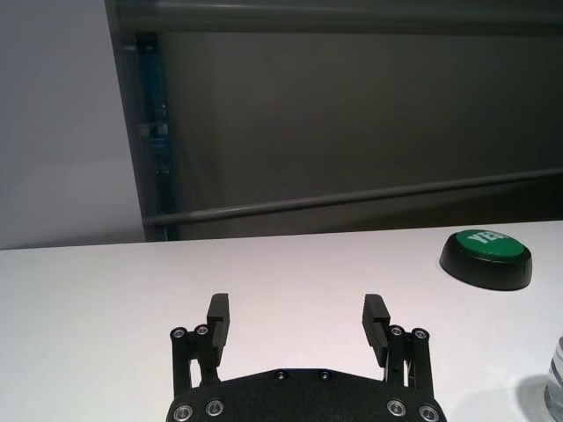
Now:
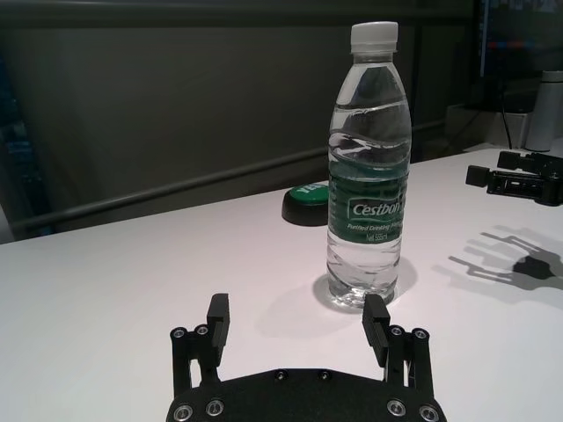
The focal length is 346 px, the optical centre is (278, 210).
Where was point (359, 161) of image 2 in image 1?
out of view
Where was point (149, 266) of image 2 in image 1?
[278, 304]
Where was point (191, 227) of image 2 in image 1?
[324, 259]
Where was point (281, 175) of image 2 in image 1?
[406, 202]
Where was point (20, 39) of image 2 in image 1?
[178, 45]
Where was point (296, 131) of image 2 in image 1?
[433, 155]
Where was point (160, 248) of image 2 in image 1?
[290, 281]
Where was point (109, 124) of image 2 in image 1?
[241, 130]
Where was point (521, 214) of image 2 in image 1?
out of view
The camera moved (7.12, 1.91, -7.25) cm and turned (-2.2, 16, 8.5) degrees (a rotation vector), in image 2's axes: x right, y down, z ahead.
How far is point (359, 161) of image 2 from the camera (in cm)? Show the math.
Match in image 1: out of view, so can't triangulate
Depth by eye ≈ 26.0 cm
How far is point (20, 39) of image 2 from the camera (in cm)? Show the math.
Match in image 1: (178, 45)
Lens distortion: small
Corrected for the turn = (178, 45) rotated by (2.2, -16, -8.5) degrees = (27, 30)
Disparity in y = 30 - 39 = -9 px, too small to triangulate
Depth by eye ≈ 73.5 cm
